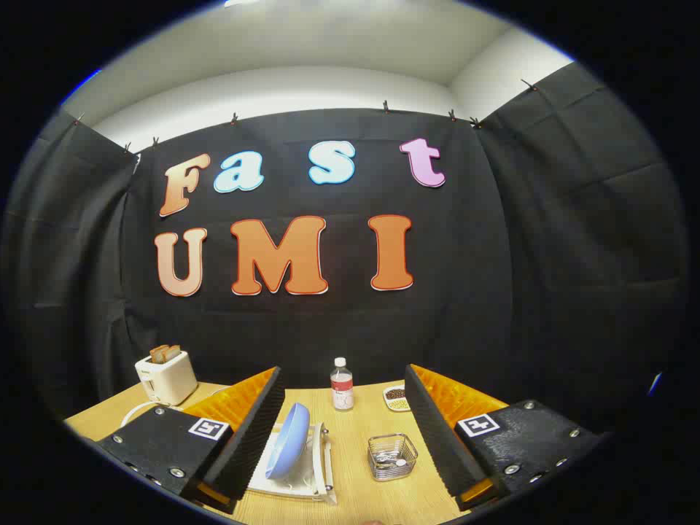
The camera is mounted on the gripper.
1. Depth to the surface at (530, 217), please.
71.7 cm
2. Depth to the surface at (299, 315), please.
77.3 cm
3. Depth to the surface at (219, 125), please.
80.5 cm
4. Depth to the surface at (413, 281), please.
81.1 cm
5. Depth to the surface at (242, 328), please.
75.5 cm
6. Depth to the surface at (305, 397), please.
62.7 cm
